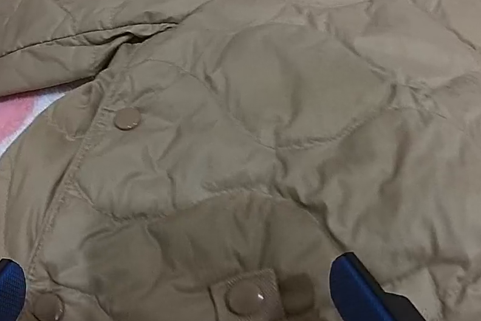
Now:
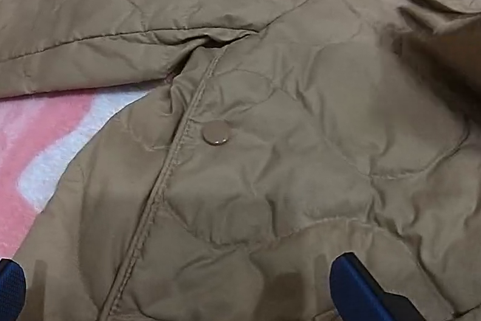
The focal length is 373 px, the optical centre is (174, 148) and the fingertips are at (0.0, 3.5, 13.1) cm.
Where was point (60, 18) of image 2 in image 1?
[8, 30]
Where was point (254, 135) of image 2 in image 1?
[160, 118]
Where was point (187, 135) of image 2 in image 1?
[101, 122]
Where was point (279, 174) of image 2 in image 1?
[179, 151]
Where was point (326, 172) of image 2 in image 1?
[225, 147]
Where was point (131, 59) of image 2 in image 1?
[64, 61]
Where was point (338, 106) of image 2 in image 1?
[243, 84]
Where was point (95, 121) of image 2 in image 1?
[32, 119]
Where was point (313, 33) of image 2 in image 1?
[231, 19]
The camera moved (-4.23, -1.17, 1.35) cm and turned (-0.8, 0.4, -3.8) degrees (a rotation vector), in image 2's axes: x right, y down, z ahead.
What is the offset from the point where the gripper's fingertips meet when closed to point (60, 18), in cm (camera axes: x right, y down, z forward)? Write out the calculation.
Same point in image 1: (8, 30)
Lens distortion: too large to triangulate
Depth by eye ≈ 23.3 cm
Right of the camera ≈ -7.7 cm
Down from the camera ≈ -8.8 cm
From the fingertips = (right, down, depth) − fingertips = (-7.7, -8.8, 23.3) − (0.0, 3.5, 13.1) = (-7.7, -12.3, 10.2) cm
If I closed now, would that point be between the fingertips? no
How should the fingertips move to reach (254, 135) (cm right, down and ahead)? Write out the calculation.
Same point in image 1: (160, 118)
Lens distortion: small
Without the rotation = (160, 118) rotated by (0.8, -0.4, 3.8) degrees = (160, 112)
Shift in x = 160 − 254 = -94 px
Pixels from centre = 160 − 174 = -14 px
Depth = (focal length × move right − pixels from centre × move ahead) ÷ shift = (373 × (-4.23) − (-14) × 1.35) ÷ (-94) = (-1577.79 − (-18.9)) ÷ (-94) = -1558.89 ÷ (-94) = 16.6 cm
Right of the camera = (x − centre x) × depth ÷ focal length = (254 − 174) × 16.6 ÷ 373 = 3.6 cm
Down from the camera = (y − centre y) × depth ÷ focal length = (135 − 148) × 16.6 ÷ 373 = -0.6 cm
From the fingertips = (right, down, depth) − fingertips = (3.6, -0.6, 16.6) − (0.0, 3.5, 13.1) = (3.6, -4.1, 3.5) cm
If I closed now, would that point be between the fingertips? no
